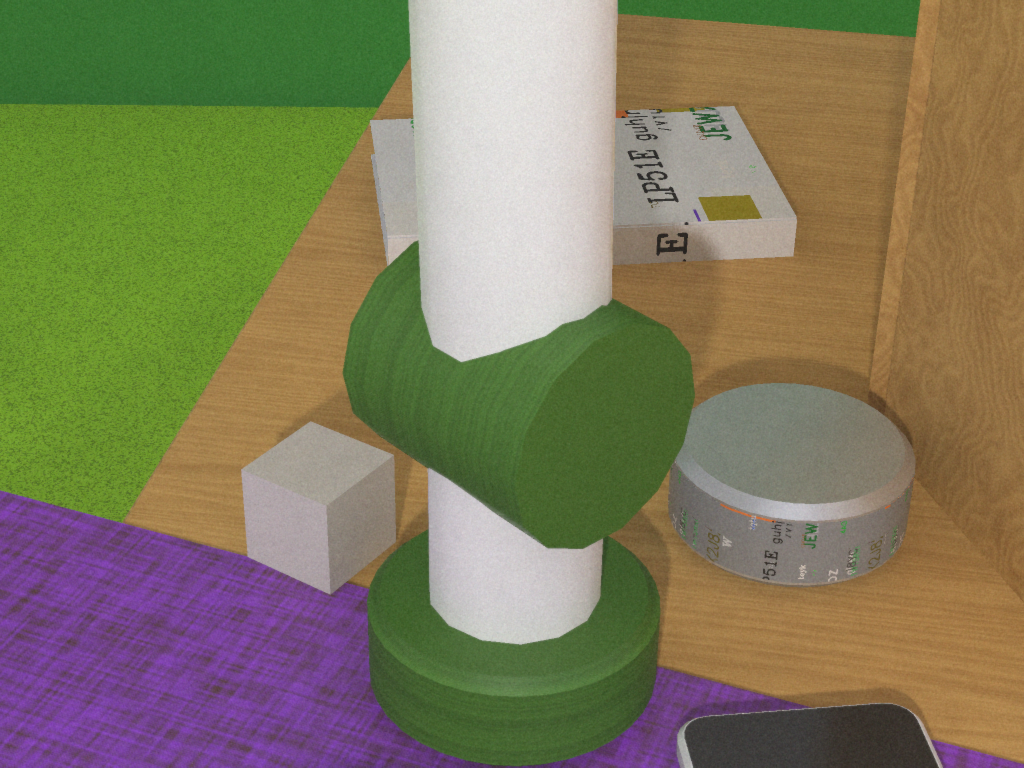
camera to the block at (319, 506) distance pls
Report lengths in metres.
0.622m
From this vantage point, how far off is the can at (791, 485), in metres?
0.640m
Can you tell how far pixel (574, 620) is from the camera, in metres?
0.569m
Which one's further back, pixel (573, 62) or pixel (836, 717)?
Pixel (836, 717)
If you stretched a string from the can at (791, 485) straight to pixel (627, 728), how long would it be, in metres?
0.111m
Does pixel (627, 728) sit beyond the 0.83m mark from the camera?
No
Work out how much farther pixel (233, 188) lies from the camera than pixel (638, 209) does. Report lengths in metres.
1.895m
